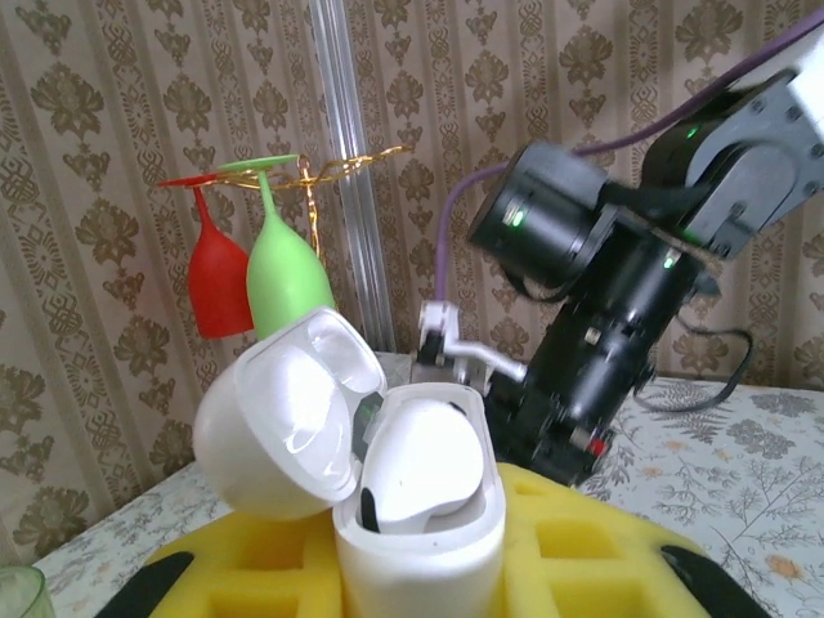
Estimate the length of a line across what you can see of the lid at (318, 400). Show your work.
Physical size ≈ 2.2 cm
Edge pixels: (274, 334), (356, 457)
Size in the image = √((356 - 274)² + (457 - 334)²) = 148 px
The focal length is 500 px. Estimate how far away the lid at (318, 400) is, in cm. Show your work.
Depth = focal length × physical size / size in the image = 500 × 2.2 / 148 = 7.4 cm
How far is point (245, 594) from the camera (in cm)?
5.6
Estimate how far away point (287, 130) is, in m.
0.774
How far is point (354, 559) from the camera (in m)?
0.055
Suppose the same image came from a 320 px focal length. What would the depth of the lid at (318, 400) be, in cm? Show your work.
Depth = focal length × physical size / size in the image = 320 × 2.2 / 148 = 4.8 cm
